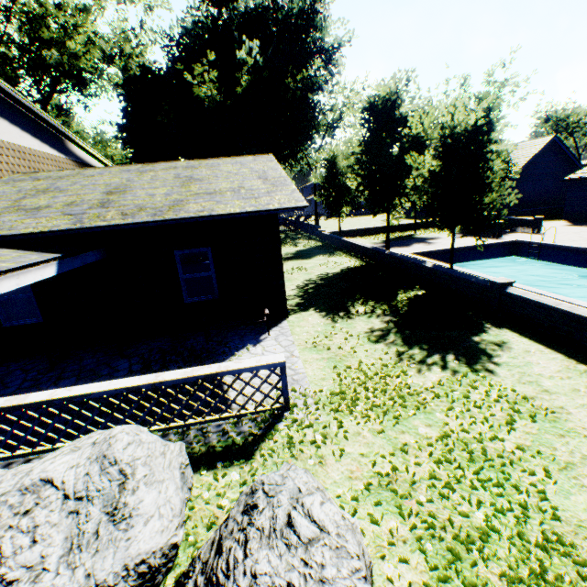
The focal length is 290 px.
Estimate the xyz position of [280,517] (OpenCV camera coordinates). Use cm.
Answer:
(-13, 227, 297)

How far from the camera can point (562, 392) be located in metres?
5.12

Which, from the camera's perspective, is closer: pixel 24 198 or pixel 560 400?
pixel 560 400

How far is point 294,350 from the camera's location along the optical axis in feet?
24.4

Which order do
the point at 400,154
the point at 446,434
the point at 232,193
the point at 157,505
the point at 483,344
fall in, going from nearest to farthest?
the point at 157,505
the point at 446,434
the point at 483,344
the point at 232,193
the point at 400,154

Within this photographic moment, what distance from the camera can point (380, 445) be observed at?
4.39 m

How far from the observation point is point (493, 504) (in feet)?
11.0

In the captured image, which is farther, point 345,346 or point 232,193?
point 232,193

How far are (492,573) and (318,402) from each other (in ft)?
10.1

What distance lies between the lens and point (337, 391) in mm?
5723

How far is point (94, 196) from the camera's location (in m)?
8.60

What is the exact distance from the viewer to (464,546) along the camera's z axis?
3055 mm

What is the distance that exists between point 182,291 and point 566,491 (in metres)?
8.83

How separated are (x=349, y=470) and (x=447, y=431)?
65.8 inches

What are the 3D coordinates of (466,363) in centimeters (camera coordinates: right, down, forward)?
(366, 149, 621)

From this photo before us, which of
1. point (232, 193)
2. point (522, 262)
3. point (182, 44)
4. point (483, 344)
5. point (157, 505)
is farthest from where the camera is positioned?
point (182, 44)

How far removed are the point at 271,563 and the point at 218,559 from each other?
0.62 m

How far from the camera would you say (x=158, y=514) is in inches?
106

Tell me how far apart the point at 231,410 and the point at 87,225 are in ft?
17.1

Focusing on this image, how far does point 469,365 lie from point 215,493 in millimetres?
5349

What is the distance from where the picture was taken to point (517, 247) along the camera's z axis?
61.7 feet

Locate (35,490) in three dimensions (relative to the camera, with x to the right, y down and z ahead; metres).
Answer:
(-2.24, 1.71, 2.54)

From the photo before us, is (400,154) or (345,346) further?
(400,154)
